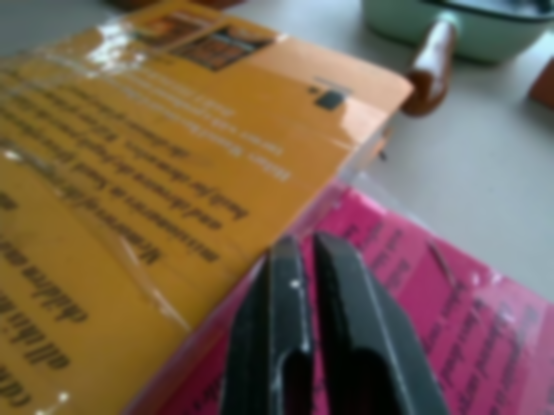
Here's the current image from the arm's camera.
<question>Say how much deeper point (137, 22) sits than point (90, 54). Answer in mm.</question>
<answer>26</answer>
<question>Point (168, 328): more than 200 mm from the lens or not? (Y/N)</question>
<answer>N</answer>
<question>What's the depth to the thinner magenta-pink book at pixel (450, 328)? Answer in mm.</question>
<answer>108</answer>
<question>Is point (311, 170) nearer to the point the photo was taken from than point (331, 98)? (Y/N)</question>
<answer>Y</answer>
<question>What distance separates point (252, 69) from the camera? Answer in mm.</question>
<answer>148</answer>
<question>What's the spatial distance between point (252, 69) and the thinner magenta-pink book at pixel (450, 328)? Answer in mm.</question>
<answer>125</answer>
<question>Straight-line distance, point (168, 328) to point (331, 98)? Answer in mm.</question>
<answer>103</answer>
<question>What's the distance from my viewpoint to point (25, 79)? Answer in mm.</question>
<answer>135</answer>
